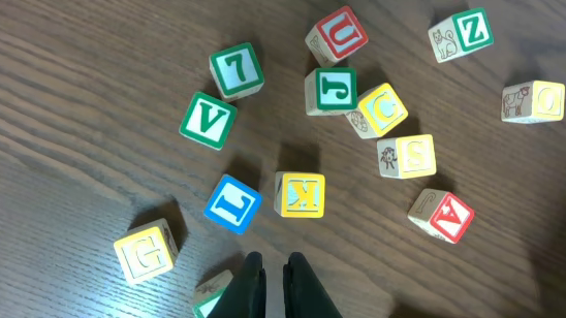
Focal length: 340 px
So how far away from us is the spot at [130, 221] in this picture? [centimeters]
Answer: 23.8 cm.
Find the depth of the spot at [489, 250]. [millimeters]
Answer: I'd estimate 295 mm.
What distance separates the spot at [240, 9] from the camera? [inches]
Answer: Looks like 9.9 in.
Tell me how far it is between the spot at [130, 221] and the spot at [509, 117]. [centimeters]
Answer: My estimate is 31.7 cm.
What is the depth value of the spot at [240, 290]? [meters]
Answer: Close to 0.070 m.
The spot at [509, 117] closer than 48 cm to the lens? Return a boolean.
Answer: true
